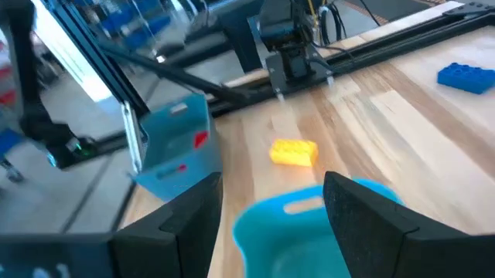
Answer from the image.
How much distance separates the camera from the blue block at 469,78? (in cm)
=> It's about 35.8 centimeters away.
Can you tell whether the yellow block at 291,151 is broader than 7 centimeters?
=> no
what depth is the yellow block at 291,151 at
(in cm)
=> Estimated at 36.8 centimeters.
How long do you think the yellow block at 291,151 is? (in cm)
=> That's around 7.1 centimeters.
